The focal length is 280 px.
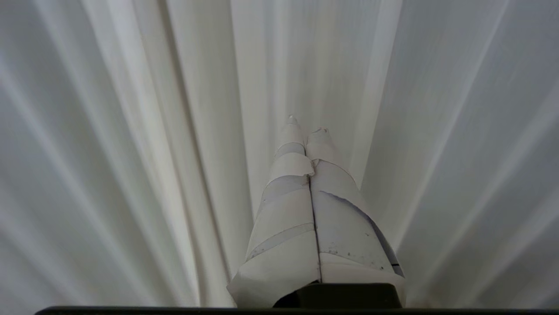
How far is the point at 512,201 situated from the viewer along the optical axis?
2.422 ft
